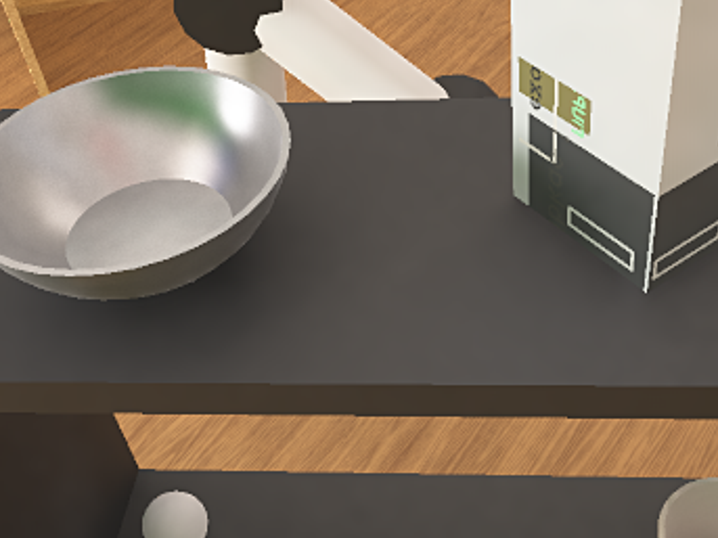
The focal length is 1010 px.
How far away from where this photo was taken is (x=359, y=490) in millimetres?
658

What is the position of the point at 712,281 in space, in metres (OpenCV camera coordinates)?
(0.127, 0.004, 0.357)

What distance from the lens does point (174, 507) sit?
619 millimetres

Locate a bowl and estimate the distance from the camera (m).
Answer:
(124, 181), 0.430 m

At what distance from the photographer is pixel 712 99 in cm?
31.3

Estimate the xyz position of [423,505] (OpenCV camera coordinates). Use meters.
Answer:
(0.042, 0.152, 0.643)

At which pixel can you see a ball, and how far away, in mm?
[174, 524], 614 mm

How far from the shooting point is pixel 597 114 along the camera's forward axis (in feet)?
1.091

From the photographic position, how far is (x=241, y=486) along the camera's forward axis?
2.204 ft

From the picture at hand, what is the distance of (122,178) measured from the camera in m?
0.430

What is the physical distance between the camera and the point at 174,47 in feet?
5.595

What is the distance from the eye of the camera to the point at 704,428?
3.374ft
